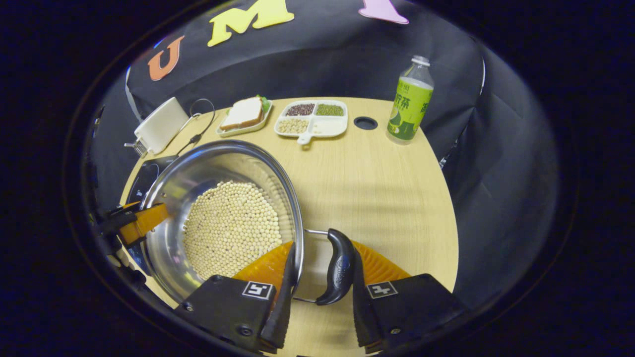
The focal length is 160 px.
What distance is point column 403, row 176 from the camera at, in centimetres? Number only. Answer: 25.0
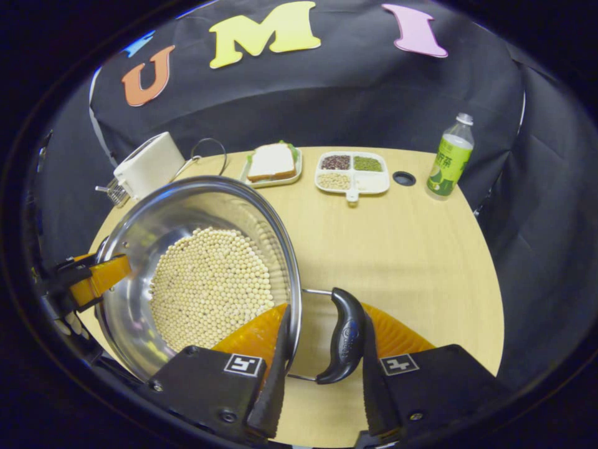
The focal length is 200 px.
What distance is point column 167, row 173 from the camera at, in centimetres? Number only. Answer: 53.8
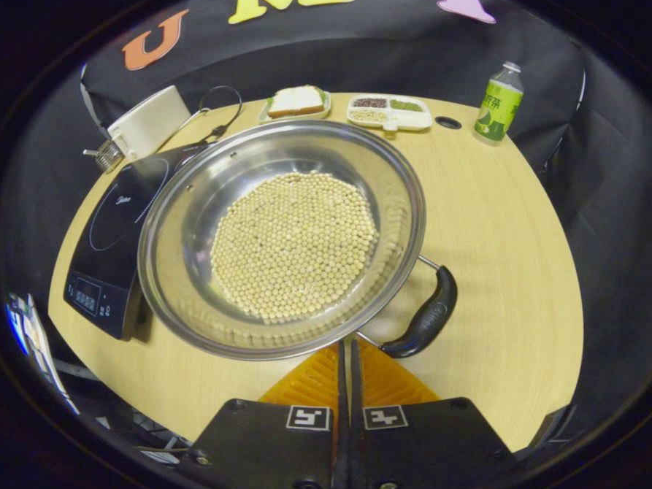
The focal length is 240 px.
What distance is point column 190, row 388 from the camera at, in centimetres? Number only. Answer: 17.9
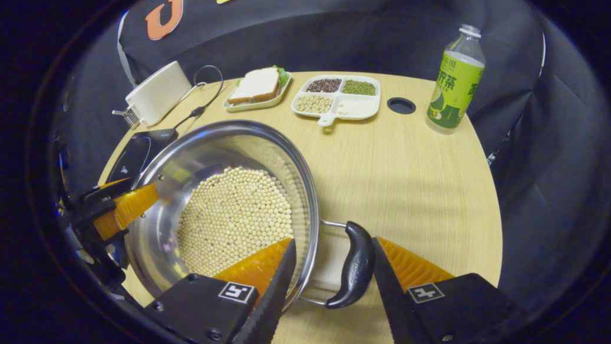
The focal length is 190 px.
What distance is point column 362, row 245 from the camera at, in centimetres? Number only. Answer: 13.1
